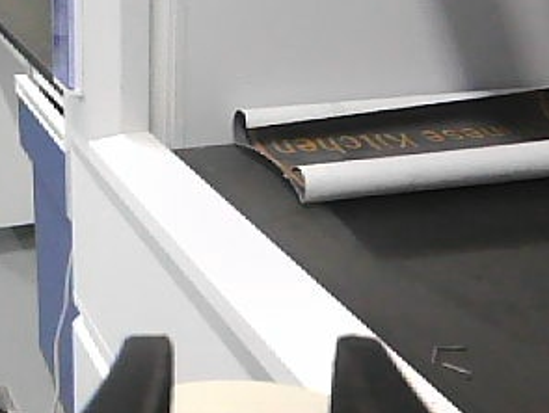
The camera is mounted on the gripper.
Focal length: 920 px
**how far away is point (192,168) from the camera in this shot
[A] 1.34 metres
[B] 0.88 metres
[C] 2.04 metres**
B

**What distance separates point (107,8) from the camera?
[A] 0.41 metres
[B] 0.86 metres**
B

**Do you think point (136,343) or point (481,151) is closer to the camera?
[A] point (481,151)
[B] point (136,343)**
B

